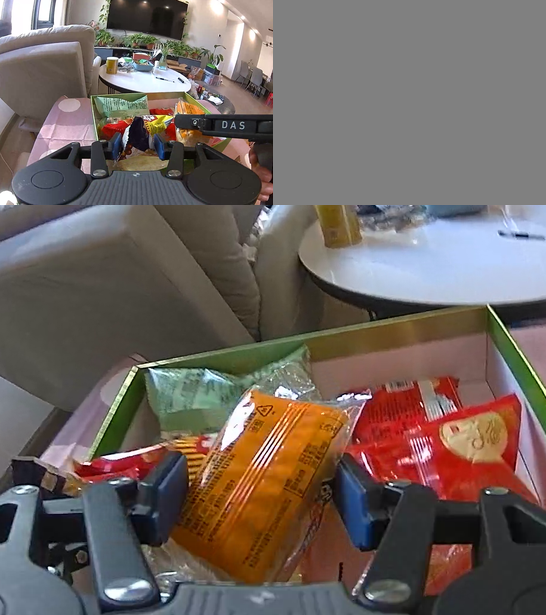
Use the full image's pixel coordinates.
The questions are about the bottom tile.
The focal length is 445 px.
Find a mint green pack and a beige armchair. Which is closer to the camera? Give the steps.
Mint green pack: pixel (195, 392), depth ≈ 30.6 cm
Beige armchair: pixel (88, 263), depth ≈ 48.9 cm
Depths: 30.6 < 48.9
Closer: mint green pack
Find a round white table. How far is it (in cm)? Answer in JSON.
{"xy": [464, 263], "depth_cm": 69.8}
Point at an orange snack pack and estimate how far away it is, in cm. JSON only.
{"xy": [266, 479], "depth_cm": 12.4}
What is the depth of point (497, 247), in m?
0.715
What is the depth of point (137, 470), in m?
0.233
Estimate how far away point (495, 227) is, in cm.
78.9
